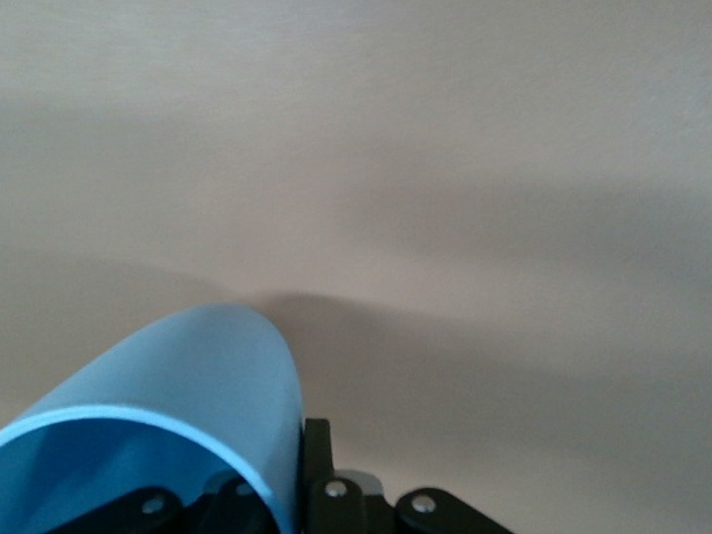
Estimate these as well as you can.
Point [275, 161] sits 22.3 centimeters from the camera.
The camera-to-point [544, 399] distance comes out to 24.2 centimeters.
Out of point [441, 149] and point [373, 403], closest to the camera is point [441, 149].
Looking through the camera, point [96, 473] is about 16.1 centimeters away.
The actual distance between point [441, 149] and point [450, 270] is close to 5.2 centimeters.
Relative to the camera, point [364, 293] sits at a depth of 23.5 centimeters.
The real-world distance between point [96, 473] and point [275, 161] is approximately 13.4 centimeters.
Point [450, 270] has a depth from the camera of 22.9 centimeters.
